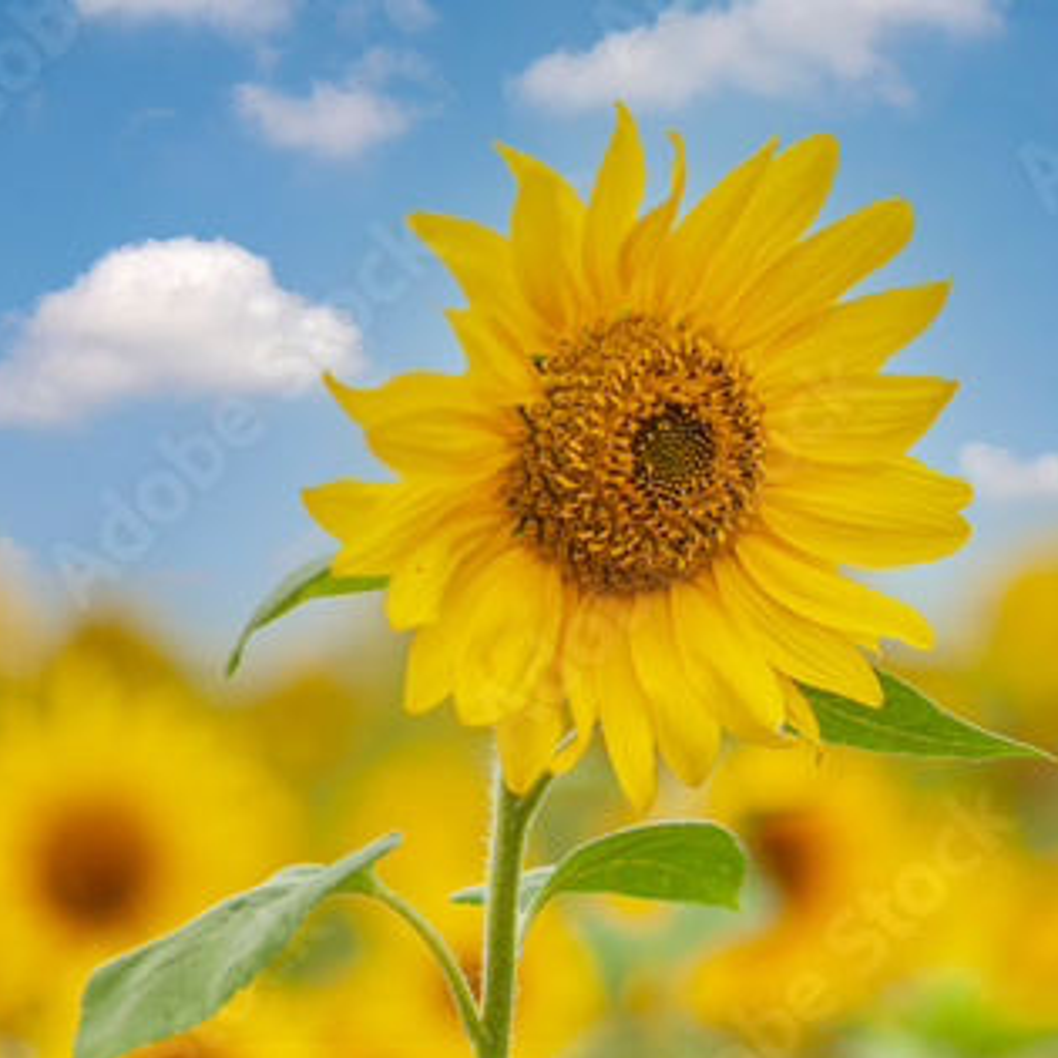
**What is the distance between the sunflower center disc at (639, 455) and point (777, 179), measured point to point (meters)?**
0.083m

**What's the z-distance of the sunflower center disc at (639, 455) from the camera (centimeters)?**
66.3cm

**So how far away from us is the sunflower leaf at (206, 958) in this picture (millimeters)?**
556mm

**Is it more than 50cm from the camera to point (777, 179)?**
yes

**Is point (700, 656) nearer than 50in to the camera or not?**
yes

